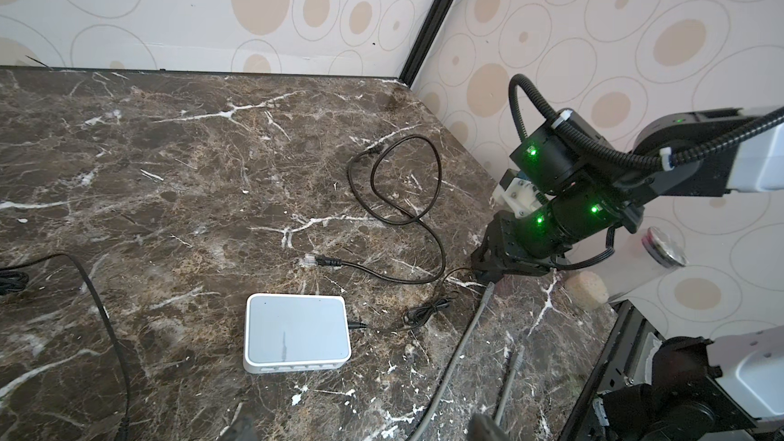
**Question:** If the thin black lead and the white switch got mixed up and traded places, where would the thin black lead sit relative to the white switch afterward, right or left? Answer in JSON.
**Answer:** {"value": "left"}

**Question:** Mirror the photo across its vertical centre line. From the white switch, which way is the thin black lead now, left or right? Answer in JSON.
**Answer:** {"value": "left"}

